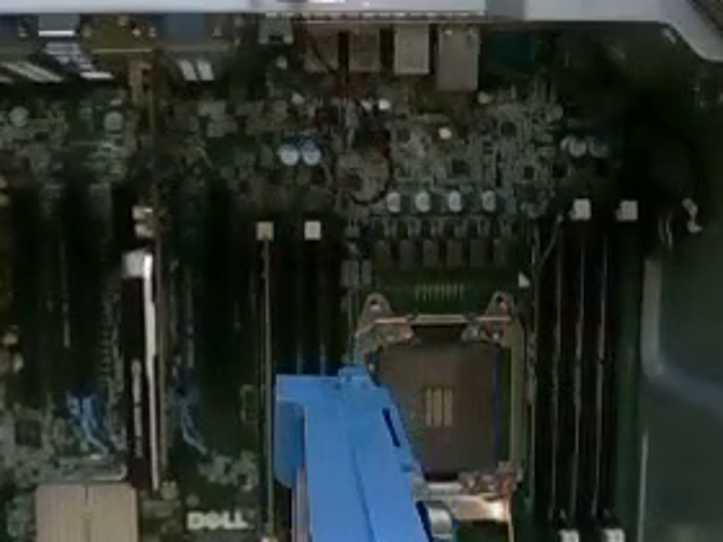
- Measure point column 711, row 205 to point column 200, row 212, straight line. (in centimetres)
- 21.0 cm
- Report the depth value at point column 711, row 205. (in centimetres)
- 41.6 cm
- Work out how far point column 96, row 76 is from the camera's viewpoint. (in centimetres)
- 41.0 cm
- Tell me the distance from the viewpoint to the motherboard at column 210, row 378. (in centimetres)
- 45.4 cm
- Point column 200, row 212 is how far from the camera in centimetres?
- 44.7 cm
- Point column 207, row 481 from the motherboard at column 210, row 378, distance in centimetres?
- 4.8 cm
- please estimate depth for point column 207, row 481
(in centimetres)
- 45.9 cm
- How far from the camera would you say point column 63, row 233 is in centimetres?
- 44.0 cm
